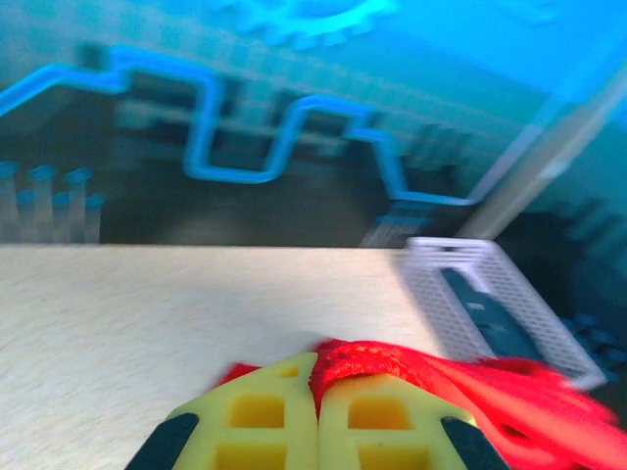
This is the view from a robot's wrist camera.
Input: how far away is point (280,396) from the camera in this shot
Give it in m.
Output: 0.070
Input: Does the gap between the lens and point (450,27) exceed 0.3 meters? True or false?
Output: True
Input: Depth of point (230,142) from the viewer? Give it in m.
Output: 0.510
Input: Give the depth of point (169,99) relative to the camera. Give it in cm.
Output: 44.1
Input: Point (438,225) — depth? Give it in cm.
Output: 84.1
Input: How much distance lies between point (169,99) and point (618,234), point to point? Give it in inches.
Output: 29.7
